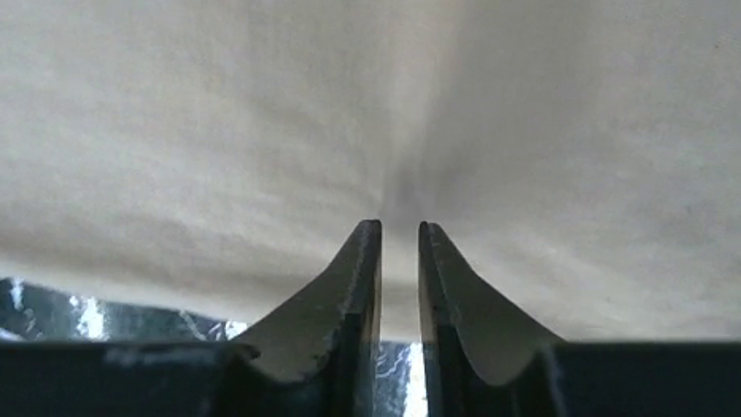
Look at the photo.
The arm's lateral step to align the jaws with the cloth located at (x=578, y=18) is 38 millimeters right.
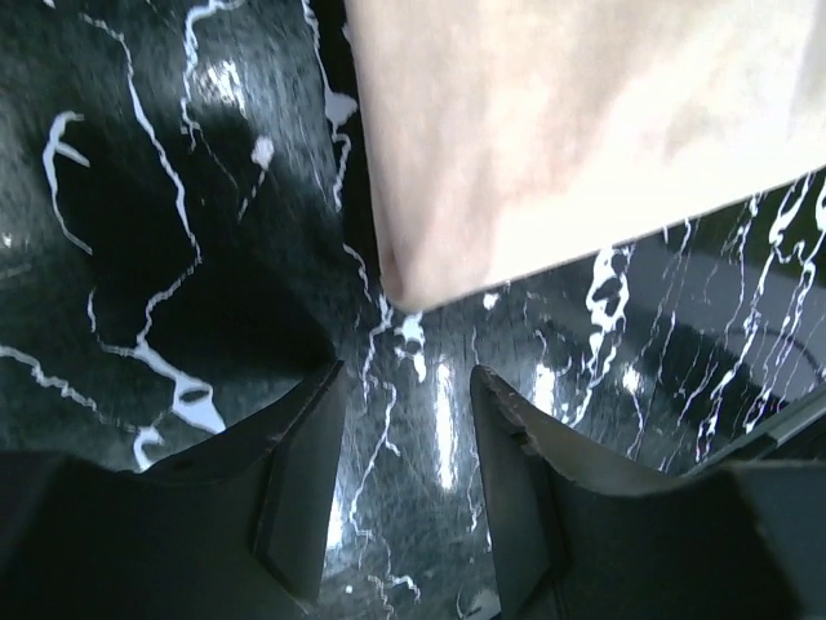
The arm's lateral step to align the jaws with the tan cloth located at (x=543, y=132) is 35 millimeters right.
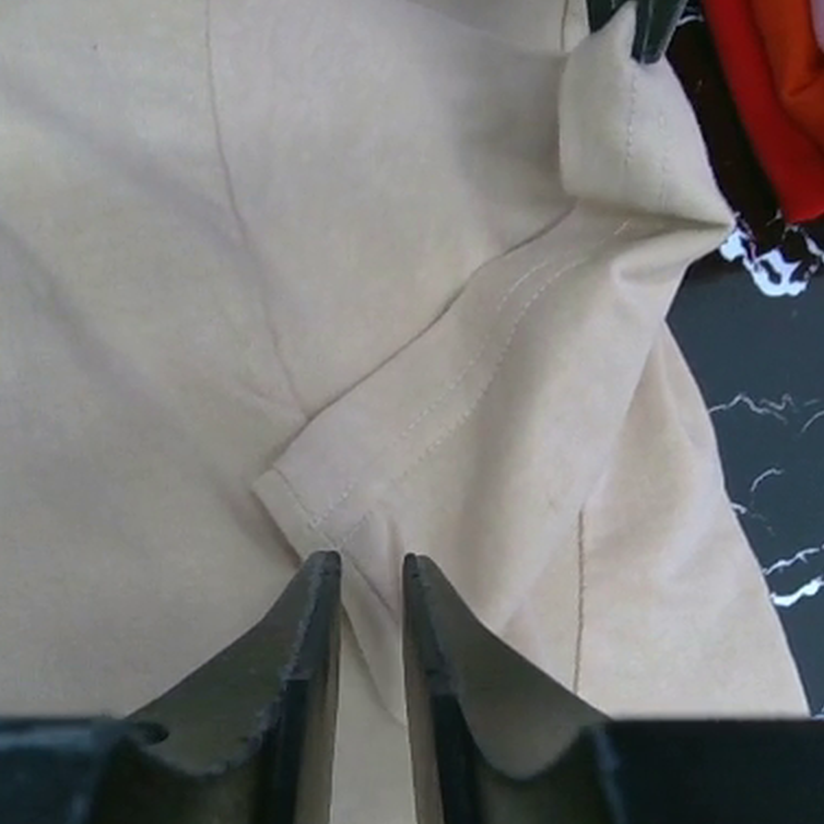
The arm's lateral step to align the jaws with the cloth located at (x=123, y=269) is 48 millimeters left.
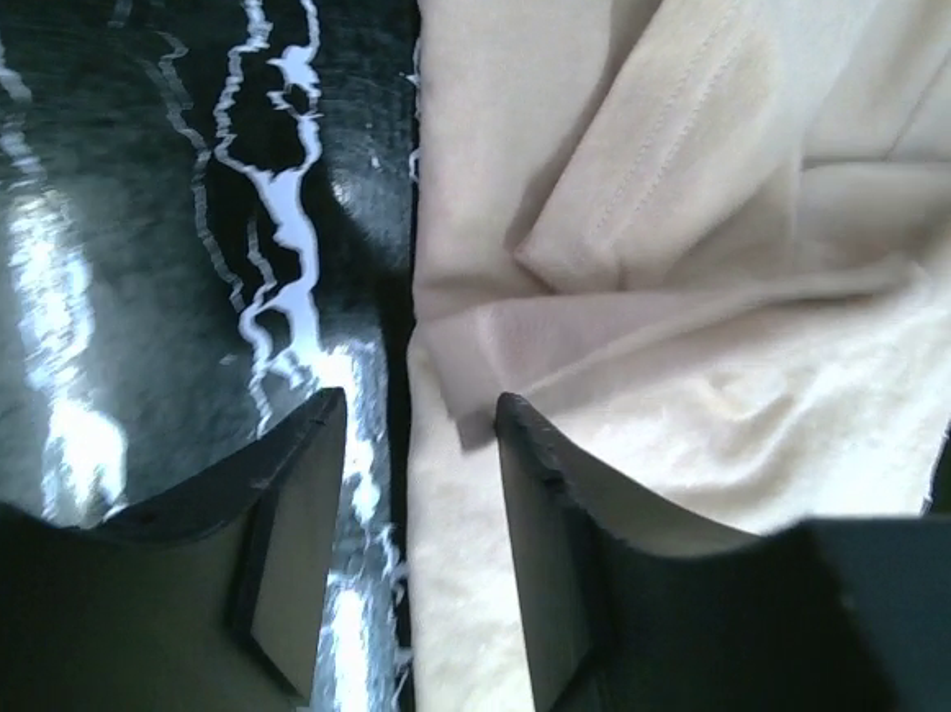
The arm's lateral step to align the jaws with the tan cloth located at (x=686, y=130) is 68 millimeters right.
